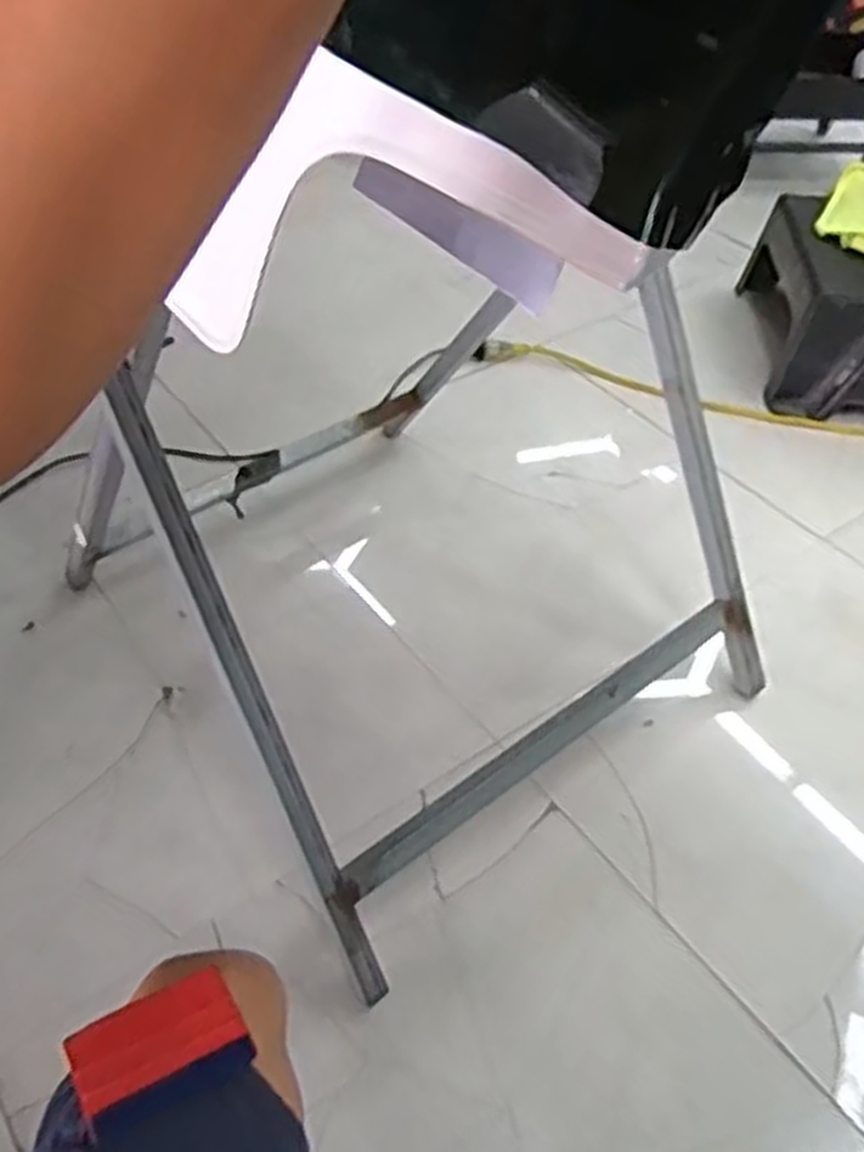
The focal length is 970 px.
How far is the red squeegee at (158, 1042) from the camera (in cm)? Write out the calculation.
Edges: (72, 1089), (240, 1010)
Real size ≈ 11.1 cm
Size in the image = sqrt((240 - 72)^2 + (1089 - 1010)^2) = 186 px
Depth = focal length * real size / size in the image = 970 * 11.1 / 186 = 57.9 cm
